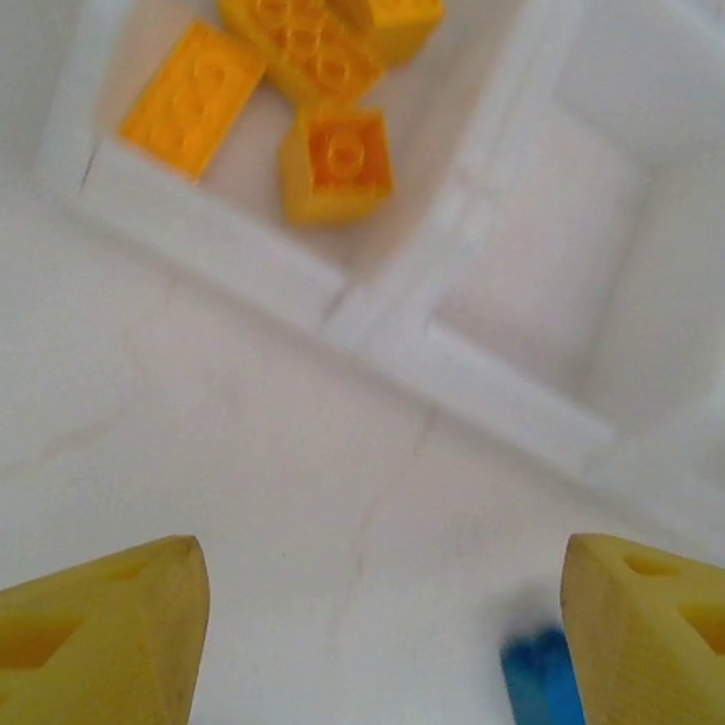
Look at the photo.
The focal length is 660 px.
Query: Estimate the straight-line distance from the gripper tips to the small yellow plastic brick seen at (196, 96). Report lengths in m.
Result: Looks like 0.204 m.
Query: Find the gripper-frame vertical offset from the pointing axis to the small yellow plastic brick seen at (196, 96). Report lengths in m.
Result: Go 0.043 m up.
